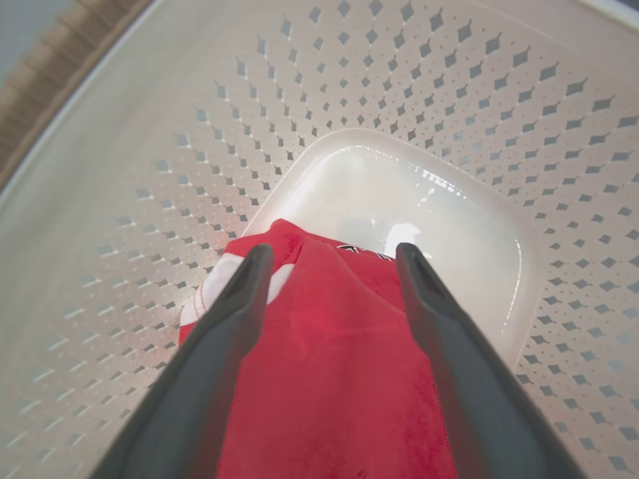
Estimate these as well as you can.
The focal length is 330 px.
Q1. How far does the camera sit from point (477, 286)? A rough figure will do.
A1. 8 inches, roughly.

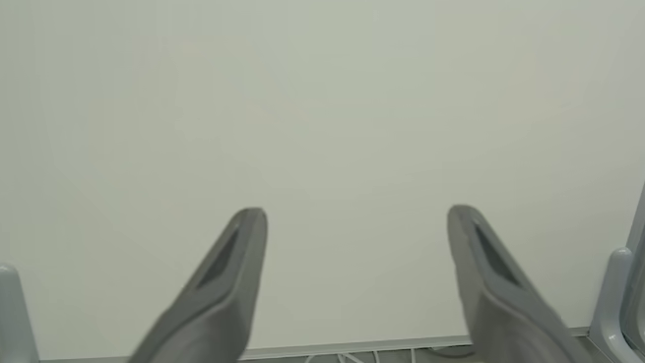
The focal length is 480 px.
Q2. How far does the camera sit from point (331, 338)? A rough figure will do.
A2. 31 inches, roughly.

